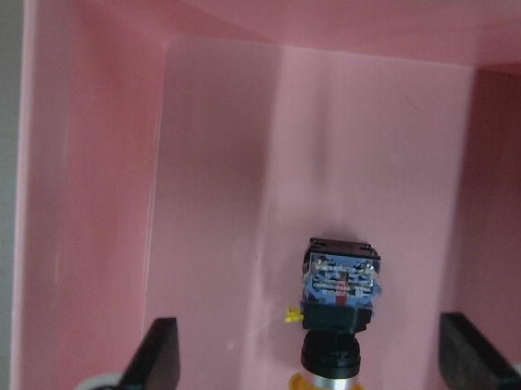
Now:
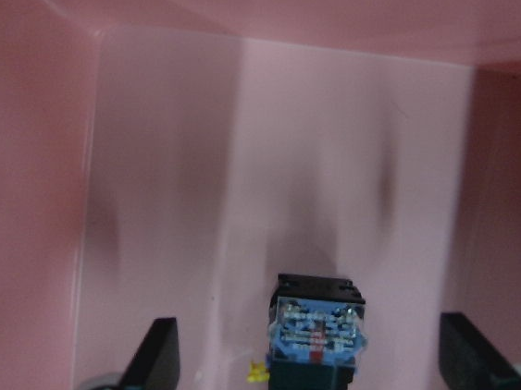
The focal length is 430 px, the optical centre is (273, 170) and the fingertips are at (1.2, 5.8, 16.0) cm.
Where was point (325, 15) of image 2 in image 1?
[348, 29]
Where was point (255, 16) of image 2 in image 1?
[292, 30]
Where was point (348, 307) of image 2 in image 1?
[367, 262]
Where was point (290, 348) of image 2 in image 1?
[320, 293]
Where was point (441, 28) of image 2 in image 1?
[444, 37]
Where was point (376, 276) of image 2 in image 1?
[390, 241]
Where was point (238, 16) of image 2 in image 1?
[277, 28]
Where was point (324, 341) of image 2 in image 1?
[347, 288]
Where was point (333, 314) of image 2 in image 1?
[355, 267]
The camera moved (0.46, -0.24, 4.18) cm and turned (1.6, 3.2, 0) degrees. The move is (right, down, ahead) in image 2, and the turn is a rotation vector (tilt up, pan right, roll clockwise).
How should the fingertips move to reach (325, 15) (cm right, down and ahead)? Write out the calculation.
Same point in image 1: (348, 29)
Lens distortion: small
Without the rotation = (348, 29) rotated by (-1.6, -3.2, 0) degrees = (323, 43)
Parallax in y = 43 - 15 = 28 px
Pixels from centre = 43 - 170 = -127 px
Depth = (focal length * move down - pixels from centre * move ahead) / parallax = (430 * (-0.24) - (-127) * 4.18) / 28 = (-103.2 - (-530.86)) / 28 = 427.66 / 28 = 15.3 cm
Right of the camera = (x - centre x) * depth / focal length = (325 - 273) * 15.3 / 430 = 1.9 cm
Down from the camera = (y - centre y) * depth / focal length = (15 - 170) * 15.3 / 430 = -5.5 cm
From the fingertips = (right, down, depth) - fingertips = (1.9, -5.5, 15.3) - (1.2, 5.8, 16.0) = (0.7, -11.3, -0.7) cm
Would the fingertips close on that exact spot? no
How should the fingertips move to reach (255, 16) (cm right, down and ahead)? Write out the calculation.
Same point in image 1: (292, 30)
Lens distortion: small
Without the rotation = (292, 30) rotated by (-1.6, -3.2, 0) degrees = (268, 43)
Parallax in y = 43 - 16 = 27 px
Pixels from centre = 43 - 170 = -127 px
Depth = (focal length * move down - pixels from centre * move ahead) / parallax = (430 * (-0.24) - (-127) * 4.18) / 27 = (-103.2 - (-530.86)) / 27 = 427.66 / 27 = 15.8 cm
Right of the camera = (x - centre x) * depth / focal length = (255 - 273) * 15.8 / 430 = -0.7 cm
Down from the camera = (y - centre y) * depth / focal length = (16 - 170) * 15.8 / 430 = -5.7 cm
From the fingertips = (right, down, depth) - fingertips = (-0.7, -5.7, 15.8) - (1.2, 5.8, 16.0) = (-1.9, -11.5, -0.2) cm
Would the fingertips close on that exact spot? no
